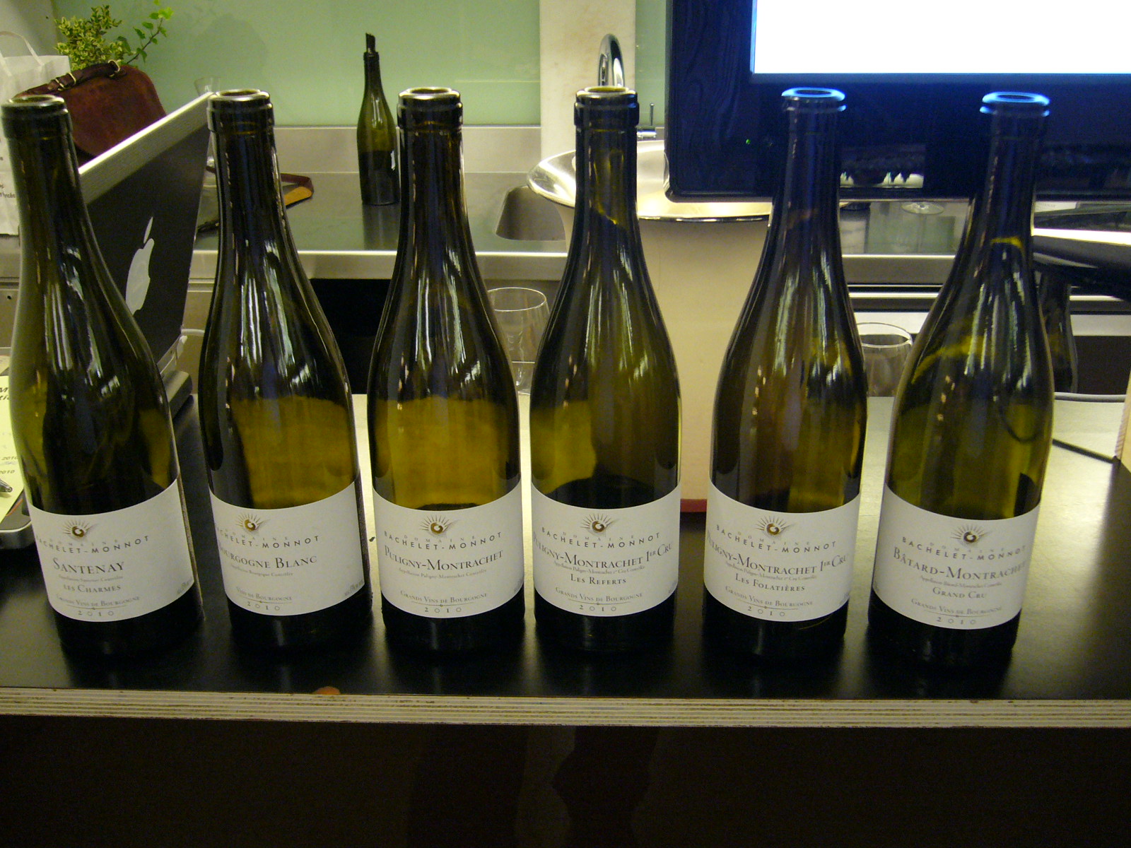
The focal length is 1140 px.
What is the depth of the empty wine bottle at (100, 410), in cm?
60.8
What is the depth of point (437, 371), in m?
0.57
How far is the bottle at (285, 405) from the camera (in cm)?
61.2
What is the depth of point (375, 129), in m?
2.28
